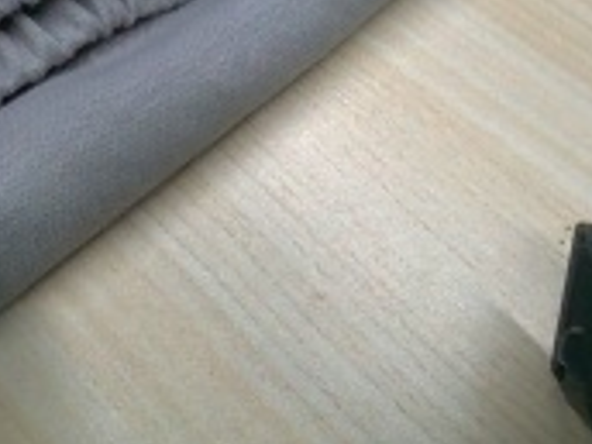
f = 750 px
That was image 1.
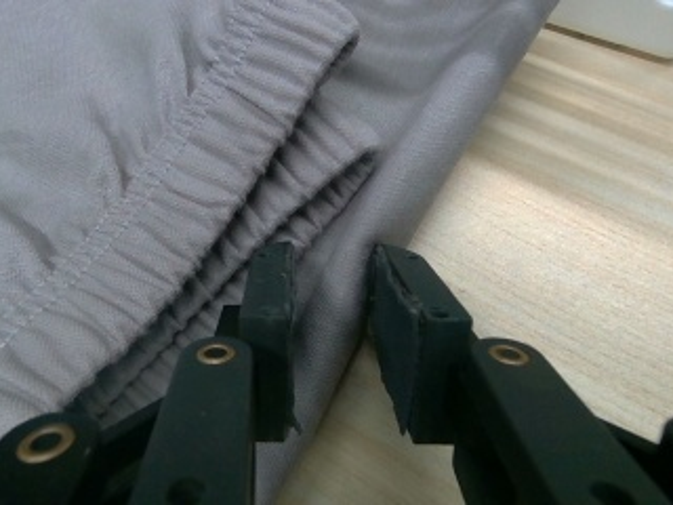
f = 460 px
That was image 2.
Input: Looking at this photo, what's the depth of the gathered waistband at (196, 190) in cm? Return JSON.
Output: {"result_cm": 10.8}
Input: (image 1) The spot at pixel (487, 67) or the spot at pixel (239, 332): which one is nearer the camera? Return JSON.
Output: {"result": "spot at pixel (239, 332)"}
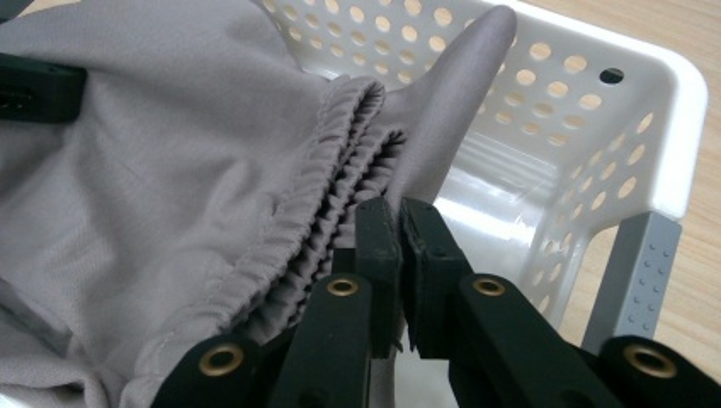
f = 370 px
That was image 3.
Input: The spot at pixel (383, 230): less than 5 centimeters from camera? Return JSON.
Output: {"result": false}
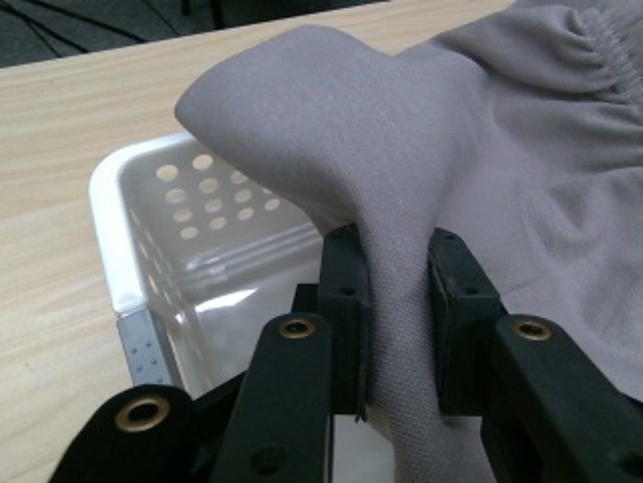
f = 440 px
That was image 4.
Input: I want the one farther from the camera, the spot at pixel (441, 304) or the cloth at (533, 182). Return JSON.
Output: {"result": "cloth at (533, 182)"}
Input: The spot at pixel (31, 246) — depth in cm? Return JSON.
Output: {"result_cm": 24.3}
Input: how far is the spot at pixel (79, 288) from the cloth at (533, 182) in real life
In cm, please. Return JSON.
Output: {"result_cm": 22.4}
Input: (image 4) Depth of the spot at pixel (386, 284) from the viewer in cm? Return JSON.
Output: {"result_cm": 9.1}
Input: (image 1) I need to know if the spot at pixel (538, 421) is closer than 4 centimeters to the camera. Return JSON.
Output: {"result": false}
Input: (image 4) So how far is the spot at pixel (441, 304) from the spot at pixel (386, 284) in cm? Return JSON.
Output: {"result_cm": 1.3}
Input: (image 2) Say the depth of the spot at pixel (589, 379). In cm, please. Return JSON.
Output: {"result_cm": 10.9}
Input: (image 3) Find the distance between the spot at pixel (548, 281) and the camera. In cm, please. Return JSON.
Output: {"result_cm": 16.5}
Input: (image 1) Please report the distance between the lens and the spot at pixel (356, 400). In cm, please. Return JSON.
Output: {"result_cm": 10.3}
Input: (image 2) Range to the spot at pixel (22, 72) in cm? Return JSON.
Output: {"result_cm": 12.9}
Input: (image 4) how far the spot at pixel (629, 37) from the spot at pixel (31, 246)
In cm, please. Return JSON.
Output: {"result_cm": 29.8}
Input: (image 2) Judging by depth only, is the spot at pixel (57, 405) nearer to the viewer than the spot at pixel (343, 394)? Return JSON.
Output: {"result": true}
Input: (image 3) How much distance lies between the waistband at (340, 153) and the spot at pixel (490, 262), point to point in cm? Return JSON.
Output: {"result_cm": 10.0}
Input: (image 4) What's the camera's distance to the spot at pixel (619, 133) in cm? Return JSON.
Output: {"result_cm": 16.0}
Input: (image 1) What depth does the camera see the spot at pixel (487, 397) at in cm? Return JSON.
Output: {"result_cm": 10.5}
